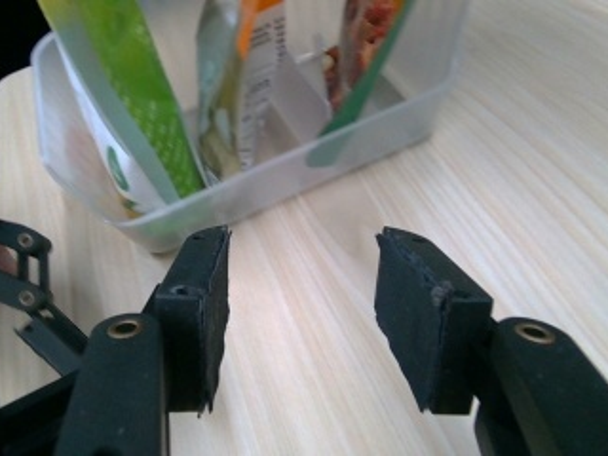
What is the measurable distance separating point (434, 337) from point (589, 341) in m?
0.178

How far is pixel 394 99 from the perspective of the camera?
1.013 ft

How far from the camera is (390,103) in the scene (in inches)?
12.09

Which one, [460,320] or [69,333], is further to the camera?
[69,333]

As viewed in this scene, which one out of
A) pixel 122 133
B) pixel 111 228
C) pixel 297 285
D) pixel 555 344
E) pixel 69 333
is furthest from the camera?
pixel 111 228

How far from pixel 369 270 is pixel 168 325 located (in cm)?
18.3

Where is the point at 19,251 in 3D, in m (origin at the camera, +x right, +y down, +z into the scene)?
(-0.111, 0.009, 0.151)

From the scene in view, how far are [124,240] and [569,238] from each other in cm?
27.0

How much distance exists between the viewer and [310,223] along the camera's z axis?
26.5cm

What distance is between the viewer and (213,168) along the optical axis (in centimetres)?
24.5

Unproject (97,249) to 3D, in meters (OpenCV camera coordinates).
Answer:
(-0.142, 0.015, 0.272)

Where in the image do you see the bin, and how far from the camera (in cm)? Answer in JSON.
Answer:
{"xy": [318, 143], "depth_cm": 23.0}

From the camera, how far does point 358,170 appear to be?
0.927ft

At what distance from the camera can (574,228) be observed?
0.794ft

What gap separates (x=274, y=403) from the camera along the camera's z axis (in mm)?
210

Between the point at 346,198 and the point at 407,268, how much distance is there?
185 mm

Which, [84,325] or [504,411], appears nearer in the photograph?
[504,411]

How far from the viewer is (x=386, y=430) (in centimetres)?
19.9
